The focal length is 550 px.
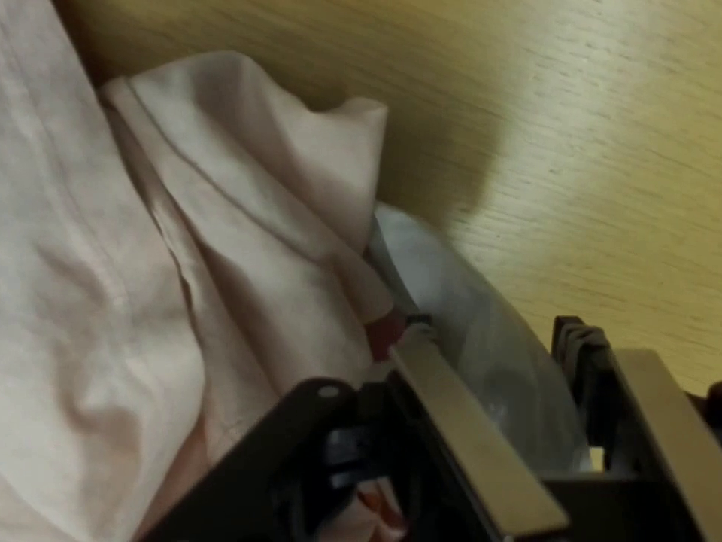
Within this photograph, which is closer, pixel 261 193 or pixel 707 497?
pixel 707 497

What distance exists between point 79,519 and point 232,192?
105mm

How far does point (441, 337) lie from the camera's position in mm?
150

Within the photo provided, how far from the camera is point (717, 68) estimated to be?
0.181 m

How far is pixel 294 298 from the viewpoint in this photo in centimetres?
15.9

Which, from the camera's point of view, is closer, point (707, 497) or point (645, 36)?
point (707, 497)

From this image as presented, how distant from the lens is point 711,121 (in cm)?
18.9

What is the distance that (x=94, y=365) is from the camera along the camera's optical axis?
0.161 meters

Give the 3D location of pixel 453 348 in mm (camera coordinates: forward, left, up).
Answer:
(147, -25, -21)

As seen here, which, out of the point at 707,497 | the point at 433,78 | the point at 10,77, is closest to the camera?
the point at 707,497

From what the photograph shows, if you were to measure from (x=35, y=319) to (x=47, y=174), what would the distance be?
0.129 ft

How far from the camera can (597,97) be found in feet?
0.604

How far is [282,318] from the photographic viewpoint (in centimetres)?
16.1

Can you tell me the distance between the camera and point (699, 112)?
188 millimetres

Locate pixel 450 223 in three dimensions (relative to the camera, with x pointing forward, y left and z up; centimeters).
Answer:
(20.4, -3.3, 1.8)

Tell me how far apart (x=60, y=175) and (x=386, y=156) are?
0.098m

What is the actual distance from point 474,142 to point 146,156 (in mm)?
105

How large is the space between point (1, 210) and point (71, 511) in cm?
8.8

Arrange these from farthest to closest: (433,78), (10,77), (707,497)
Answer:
(433,78)
(10,77)
(707,497)

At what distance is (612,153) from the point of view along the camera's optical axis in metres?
0.193

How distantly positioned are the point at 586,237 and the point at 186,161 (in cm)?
14.6

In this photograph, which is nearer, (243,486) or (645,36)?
(243,486)

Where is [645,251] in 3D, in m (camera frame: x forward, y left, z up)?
(0.212, -0.113, 0.008)
